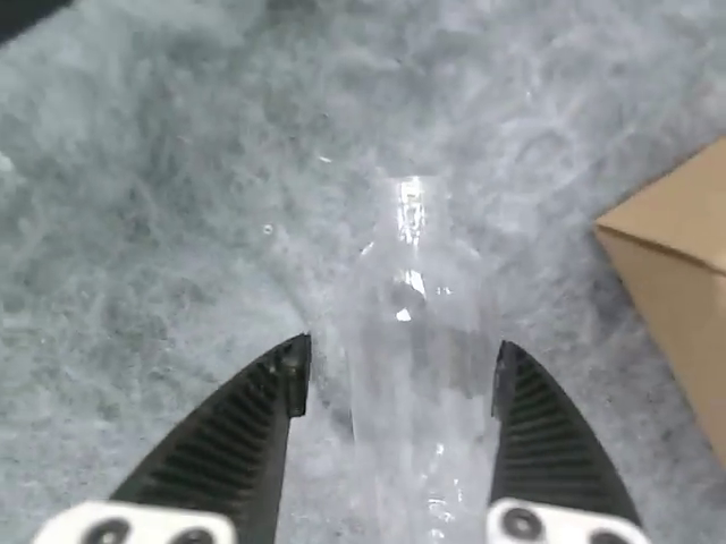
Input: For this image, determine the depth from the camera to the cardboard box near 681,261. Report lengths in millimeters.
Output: 113
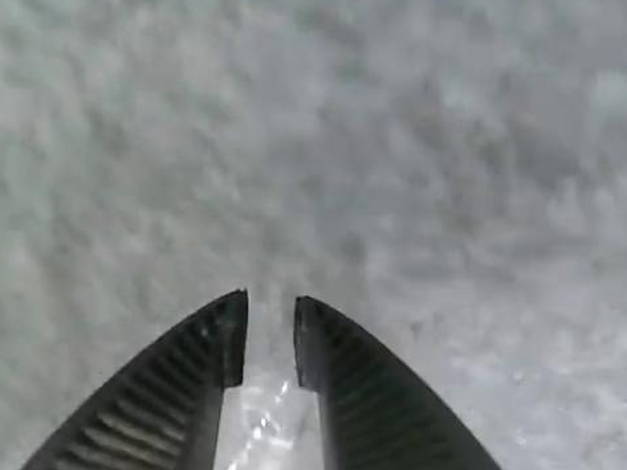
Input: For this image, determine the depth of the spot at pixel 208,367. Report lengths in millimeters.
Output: 111
